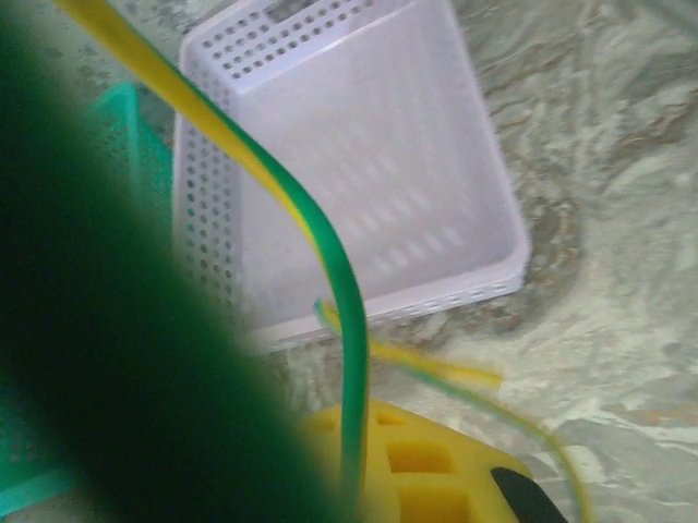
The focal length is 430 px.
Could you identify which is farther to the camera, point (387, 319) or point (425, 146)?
point (425, 146)

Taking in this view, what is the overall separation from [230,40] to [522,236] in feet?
1.21

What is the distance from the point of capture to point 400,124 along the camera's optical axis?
37.6 cm

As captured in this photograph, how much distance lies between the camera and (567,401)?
0.851 ft

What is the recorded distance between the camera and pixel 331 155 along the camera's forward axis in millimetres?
400

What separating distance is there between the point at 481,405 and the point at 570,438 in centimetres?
5.4

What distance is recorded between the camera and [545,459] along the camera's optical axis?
255mm

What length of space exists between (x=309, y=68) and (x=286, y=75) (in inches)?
1.15

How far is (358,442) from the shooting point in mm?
71

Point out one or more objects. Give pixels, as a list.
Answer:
- yellow-green cable (338, 272)

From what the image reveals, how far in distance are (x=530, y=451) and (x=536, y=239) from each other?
0.458ft

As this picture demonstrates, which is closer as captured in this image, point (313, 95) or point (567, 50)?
point (567, 50)

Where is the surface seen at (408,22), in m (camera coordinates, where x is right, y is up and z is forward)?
(0.056, 0.232, 0.408)

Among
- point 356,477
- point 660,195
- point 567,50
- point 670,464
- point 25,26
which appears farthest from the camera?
point 25,26

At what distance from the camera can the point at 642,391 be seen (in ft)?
0.80

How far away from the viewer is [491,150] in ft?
0.80

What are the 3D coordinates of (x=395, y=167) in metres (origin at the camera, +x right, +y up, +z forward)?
(0.038, 0.081, 0.365)

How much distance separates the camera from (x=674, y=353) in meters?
0.24
